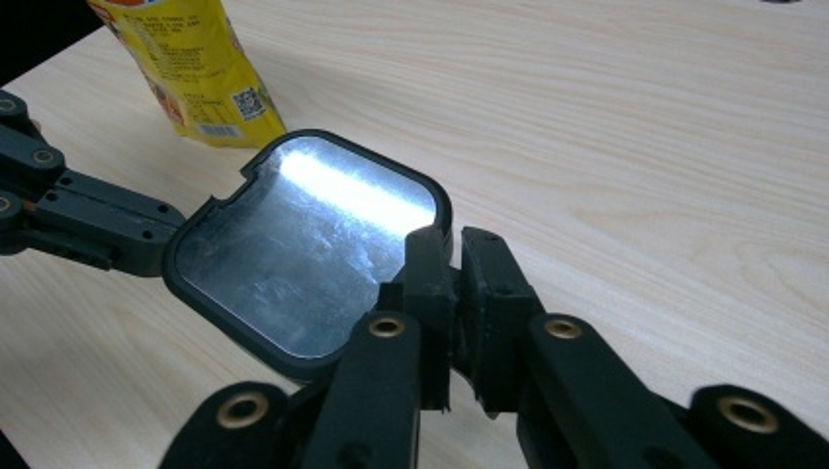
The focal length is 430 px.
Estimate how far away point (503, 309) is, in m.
0.075
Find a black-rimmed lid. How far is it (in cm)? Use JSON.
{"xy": [307, 251], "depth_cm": 11.1}
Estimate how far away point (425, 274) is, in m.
0.082
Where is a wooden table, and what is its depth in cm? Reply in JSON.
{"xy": [636, 147], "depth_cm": 25.3}
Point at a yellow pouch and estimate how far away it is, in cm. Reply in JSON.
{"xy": [186, 67], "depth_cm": 23.9}
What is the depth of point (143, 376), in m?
0.209
